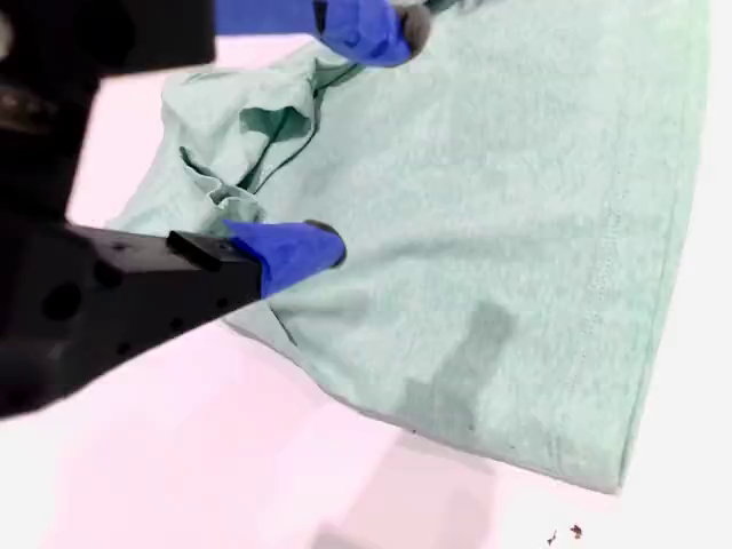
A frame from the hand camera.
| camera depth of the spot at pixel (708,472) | 0.126 metres |
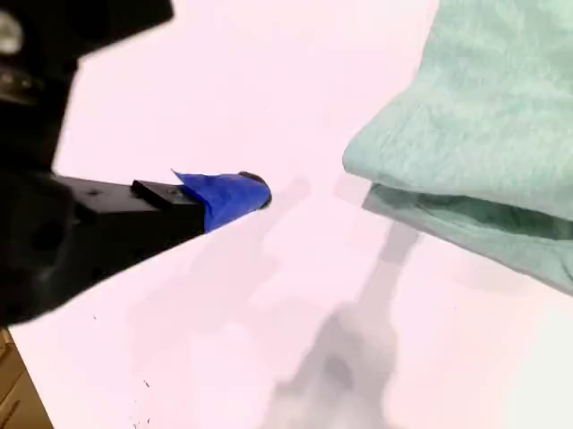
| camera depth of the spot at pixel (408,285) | 0.172 metres |
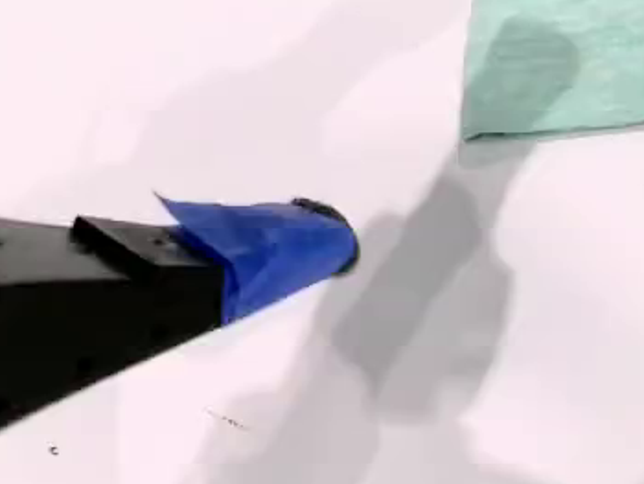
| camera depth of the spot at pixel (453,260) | 0.147 metres |
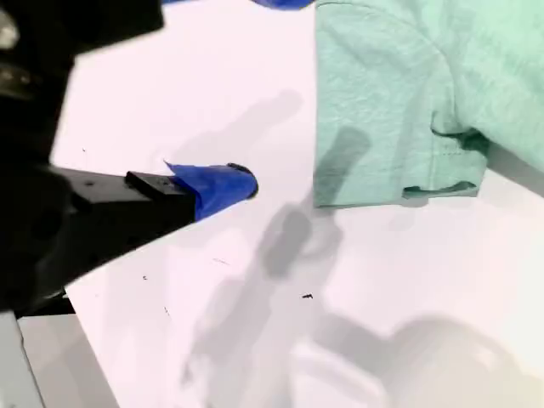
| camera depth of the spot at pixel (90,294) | 0.248 metres |
